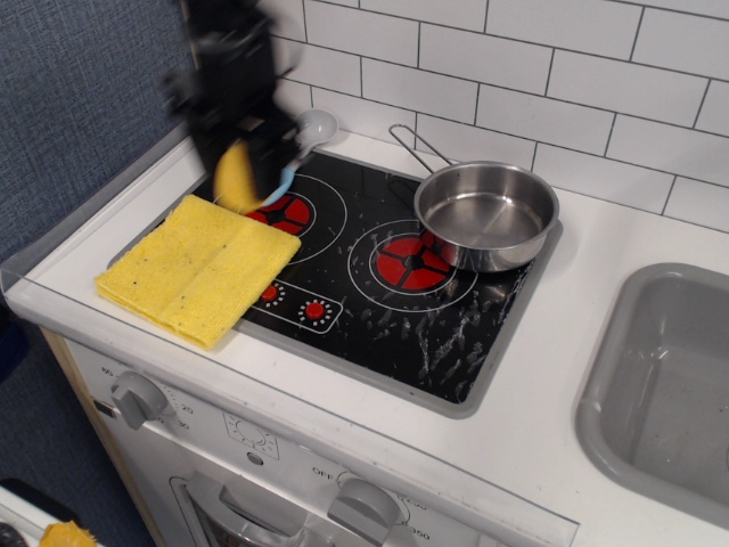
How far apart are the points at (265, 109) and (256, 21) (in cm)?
5.0
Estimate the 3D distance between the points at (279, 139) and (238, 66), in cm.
5.1
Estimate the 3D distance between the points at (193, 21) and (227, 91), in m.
0.043
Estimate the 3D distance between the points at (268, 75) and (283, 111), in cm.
2.6
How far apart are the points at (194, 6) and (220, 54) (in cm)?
2.7
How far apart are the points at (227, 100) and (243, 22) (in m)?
0.047
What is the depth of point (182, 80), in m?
0.437
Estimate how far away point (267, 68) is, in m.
0.418
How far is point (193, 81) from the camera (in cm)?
43.6
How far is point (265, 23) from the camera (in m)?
0.400
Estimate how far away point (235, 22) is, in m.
0.374
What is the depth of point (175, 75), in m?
0.441
